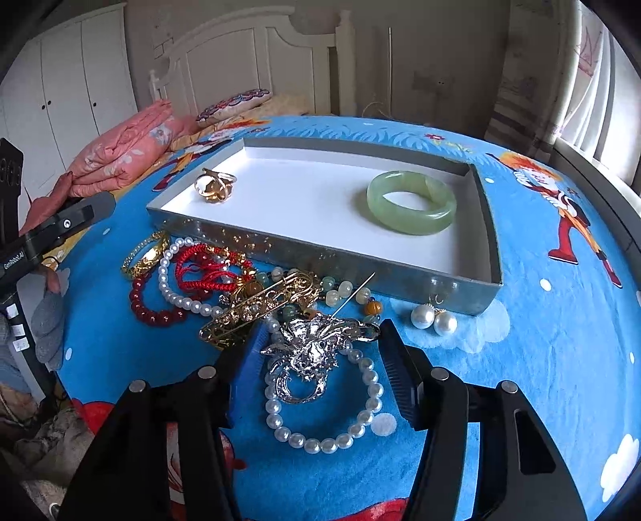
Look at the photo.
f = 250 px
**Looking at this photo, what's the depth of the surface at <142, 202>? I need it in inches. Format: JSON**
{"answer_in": 10.5}

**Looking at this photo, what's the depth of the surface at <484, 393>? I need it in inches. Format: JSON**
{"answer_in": 2.6}

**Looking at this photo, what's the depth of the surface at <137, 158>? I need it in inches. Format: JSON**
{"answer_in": 30.1}

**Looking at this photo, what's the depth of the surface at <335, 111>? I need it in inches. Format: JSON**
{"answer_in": 40.5}

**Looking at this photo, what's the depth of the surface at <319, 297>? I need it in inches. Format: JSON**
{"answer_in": 5.7}

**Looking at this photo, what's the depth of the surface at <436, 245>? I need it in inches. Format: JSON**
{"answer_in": 6.7}

